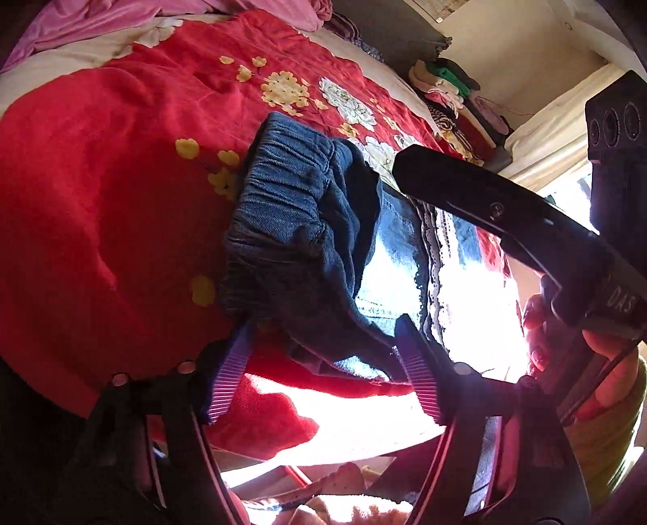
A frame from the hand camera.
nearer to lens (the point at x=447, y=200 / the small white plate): No small white plate in this image
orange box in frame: No
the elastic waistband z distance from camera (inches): 4
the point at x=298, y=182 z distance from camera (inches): 4
